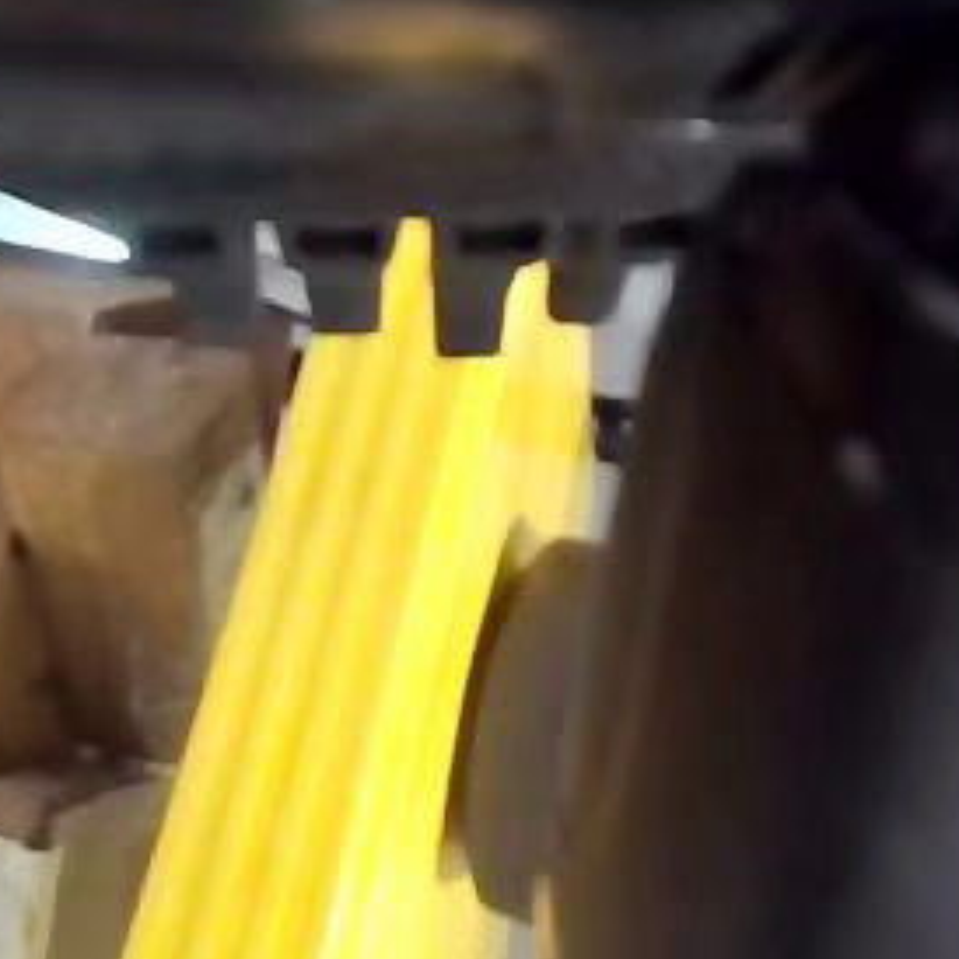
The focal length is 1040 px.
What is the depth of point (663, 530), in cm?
6.4
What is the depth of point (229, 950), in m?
0.24
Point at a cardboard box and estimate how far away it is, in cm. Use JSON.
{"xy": [134, 467], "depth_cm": 42.4}
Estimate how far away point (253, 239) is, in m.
0.10
